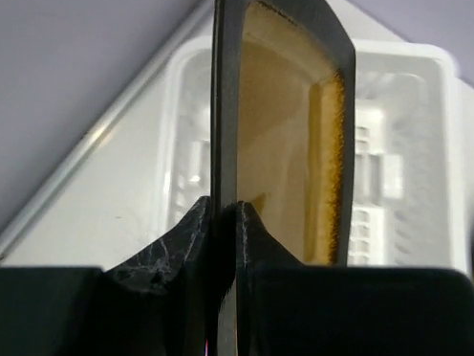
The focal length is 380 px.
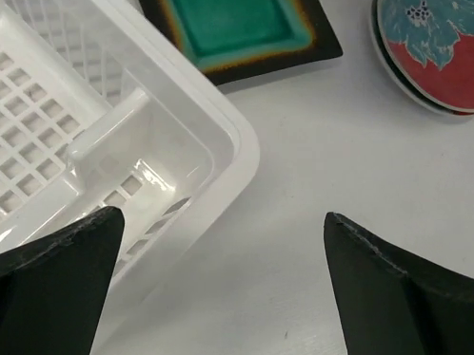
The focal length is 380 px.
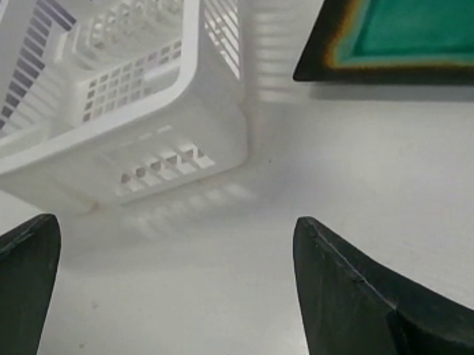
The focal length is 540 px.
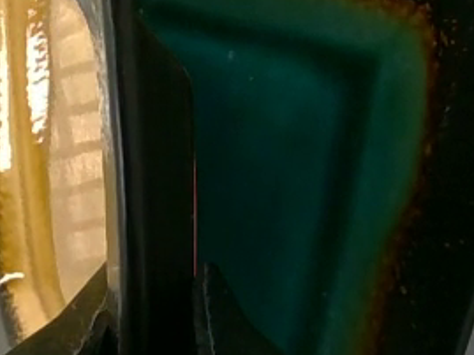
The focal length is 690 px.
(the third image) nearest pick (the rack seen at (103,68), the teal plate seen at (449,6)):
The teal plate
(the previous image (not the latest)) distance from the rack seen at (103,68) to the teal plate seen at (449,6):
44 centimeters
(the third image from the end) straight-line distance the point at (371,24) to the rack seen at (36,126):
38 centimeters
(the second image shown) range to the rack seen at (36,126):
33 centimeters
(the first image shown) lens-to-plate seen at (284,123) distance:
20 centimeters
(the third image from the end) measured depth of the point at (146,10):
37 centimeters
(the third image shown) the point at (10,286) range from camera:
11 centimeters
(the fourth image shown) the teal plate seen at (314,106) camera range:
17 centimeters
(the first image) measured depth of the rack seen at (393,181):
47 centimeters
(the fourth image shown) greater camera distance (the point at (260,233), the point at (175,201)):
The point at (260,233)
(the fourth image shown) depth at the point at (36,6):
20 centimeters
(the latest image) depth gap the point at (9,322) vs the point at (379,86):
11 centimeters
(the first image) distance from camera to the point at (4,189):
47 centimeters
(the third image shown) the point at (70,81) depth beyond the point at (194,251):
23 centimeters
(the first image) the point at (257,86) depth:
16 centimeters
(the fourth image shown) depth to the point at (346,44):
16 centimeters
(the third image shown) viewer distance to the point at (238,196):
50 centimeters
